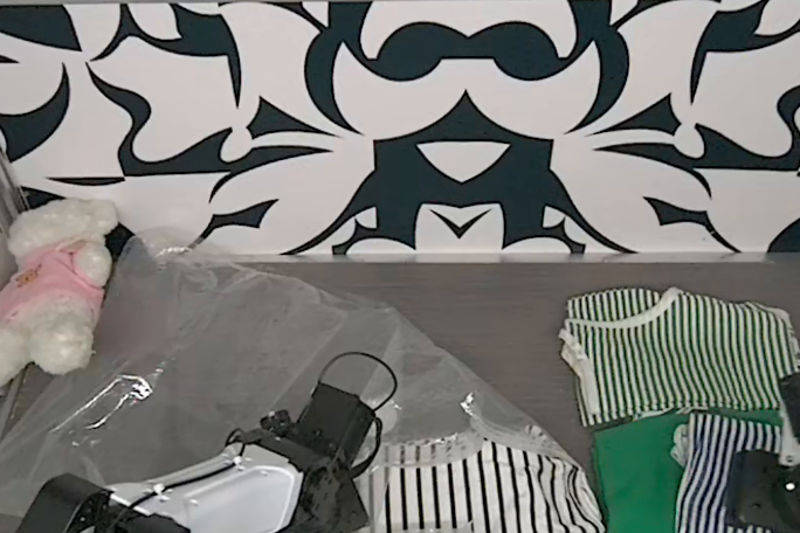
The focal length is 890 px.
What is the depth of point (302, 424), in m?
0.785
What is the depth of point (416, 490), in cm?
99.4
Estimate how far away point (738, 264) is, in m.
1.258
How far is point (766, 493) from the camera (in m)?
0.750
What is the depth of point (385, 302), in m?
1.158
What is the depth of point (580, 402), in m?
1.060
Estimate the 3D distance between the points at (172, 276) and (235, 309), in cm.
9.0
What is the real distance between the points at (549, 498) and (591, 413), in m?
0.133
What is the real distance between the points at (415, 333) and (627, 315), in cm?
27.7
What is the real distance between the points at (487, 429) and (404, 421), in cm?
13.7
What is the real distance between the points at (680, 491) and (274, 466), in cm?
46.6
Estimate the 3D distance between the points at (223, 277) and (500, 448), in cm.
48.9
